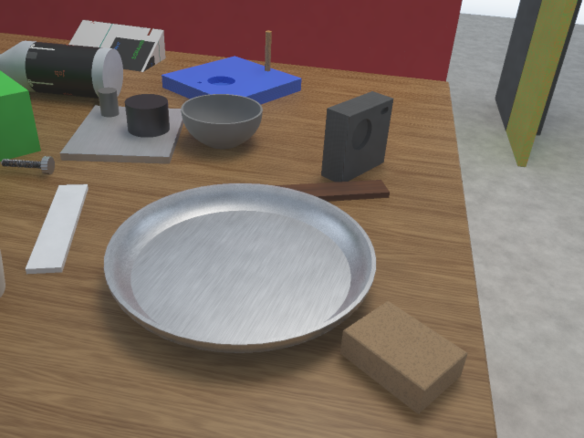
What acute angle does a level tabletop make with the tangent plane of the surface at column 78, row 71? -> 71°
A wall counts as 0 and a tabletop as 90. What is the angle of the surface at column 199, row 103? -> 7°
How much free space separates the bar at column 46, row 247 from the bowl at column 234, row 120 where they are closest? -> 136 millimetres
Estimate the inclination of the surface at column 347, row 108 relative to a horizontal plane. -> 0°
